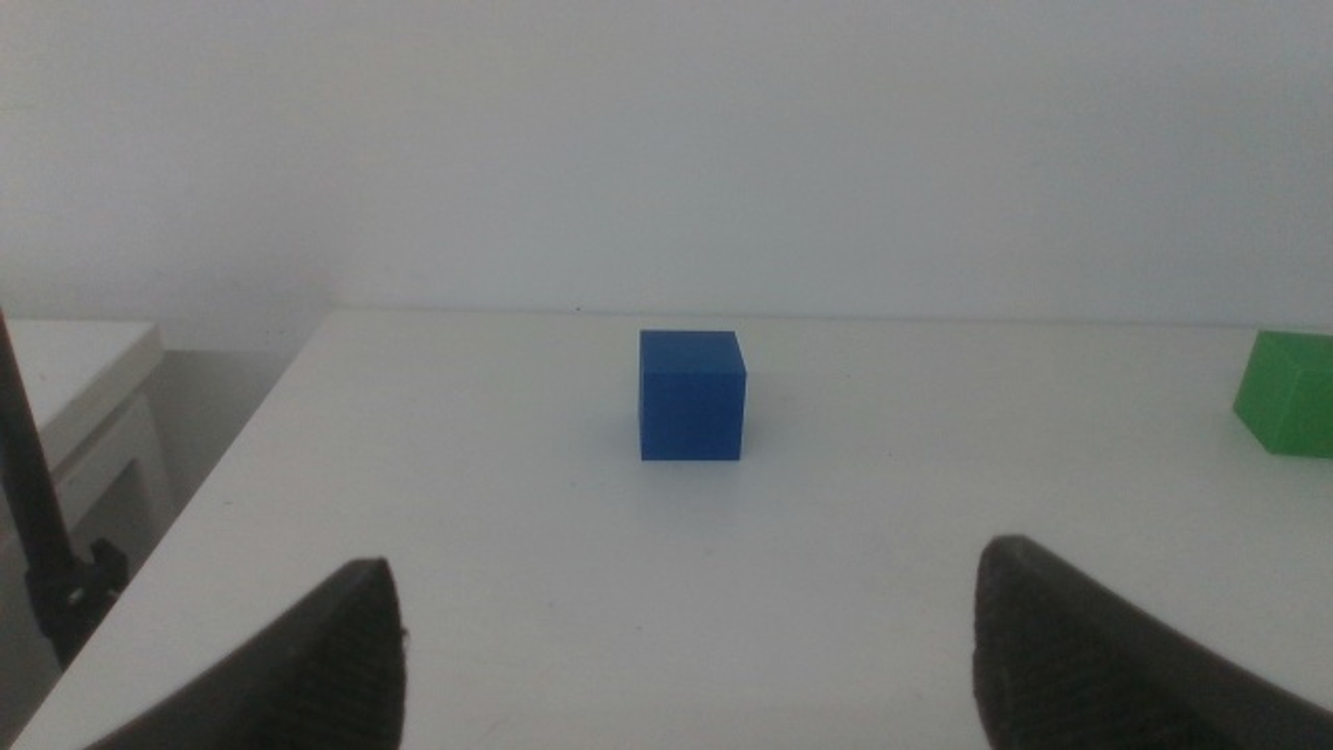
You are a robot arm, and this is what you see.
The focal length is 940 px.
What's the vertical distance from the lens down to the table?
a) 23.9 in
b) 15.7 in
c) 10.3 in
c)
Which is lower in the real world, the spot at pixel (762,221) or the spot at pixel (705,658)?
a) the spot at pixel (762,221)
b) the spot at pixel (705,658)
b)
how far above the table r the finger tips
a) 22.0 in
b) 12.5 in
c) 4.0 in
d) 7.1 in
d)
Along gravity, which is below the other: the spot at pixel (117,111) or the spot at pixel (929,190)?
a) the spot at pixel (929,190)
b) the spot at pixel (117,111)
a)
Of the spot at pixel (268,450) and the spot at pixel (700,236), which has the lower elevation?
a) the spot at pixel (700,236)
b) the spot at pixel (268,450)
b)
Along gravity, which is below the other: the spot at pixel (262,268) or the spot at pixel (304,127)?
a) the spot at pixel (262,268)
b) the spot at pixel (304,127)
a)
